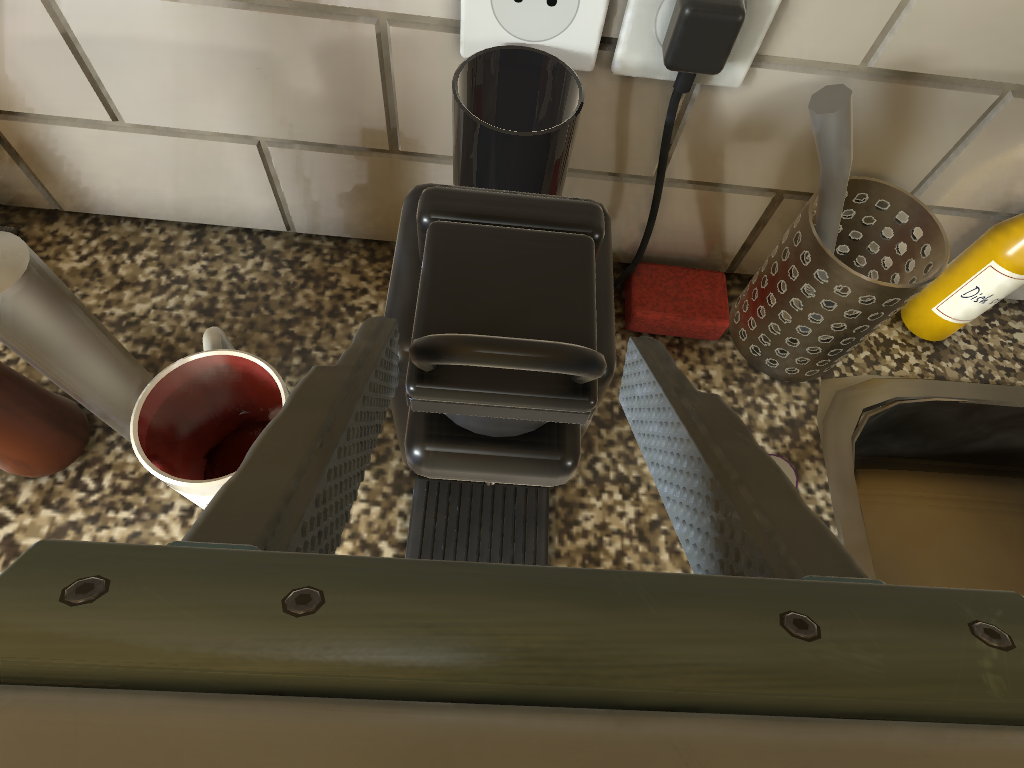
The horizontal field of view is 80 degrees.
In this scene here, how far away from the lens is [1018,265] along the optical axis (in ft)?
1.512

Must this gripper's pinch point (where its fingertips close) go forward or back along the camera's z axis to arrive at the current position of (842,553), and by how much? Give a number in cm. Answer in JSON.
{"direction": "back", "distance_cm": 10.4}

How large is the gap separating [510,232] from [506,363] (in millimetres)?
98

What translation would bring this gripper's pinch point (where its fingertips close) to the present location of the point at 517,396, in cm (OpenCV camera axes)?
(0.2, 1.3, 2.7)

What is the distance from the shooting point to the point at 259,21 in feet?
1.218

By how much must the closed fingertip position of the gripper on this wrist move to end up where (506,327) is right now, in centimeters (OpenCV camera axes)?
(-0.2, -1.5, 3.9)

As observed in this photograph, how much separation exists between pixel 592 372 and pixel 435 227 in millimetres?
110

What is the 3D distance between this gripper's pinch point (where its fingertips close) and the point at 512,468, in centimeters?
8.5

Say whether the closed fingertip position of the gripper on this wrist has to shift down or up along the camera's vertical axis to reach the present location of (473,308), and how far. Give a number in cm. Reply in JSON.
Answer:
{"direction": "up", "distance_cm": 2.3}

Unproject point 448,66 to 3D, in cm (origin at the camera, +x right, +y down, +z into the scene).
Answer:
(-4.1, -20.5, 39.2)

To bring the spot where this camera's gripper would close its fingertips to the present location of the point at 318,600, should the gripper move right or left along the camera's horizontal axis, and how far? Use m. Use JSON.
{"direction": "left", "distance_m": 0.022}

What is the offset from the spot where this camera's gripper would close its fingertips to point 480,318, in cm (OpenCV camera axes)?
(-1.3, -1.8, 4.0)

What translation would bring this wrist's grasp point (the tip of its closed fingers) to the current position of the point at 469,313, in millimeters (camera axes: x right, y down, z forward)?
(-17, -21, 41)

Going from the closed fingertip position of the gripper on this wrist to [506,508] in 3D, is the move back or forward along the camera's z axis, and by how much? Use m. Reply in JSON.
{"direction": "forward", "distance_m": 0.233}

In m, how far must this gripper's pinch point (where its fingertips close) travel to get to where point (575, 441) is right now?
0.090

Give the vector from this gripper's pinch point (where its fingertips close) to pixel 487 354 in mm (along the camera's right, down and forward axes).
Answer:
(-8, -1, -17)

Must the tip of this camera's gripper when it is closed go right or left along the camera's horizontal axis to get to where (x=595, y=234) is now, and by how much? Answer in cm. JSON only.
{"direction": "right", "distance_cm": 3.9}

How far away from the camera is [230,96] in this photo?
420mm

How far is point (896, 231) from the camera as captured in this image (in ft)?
1.523

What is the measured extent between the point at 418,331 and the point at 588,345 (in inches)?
2.70
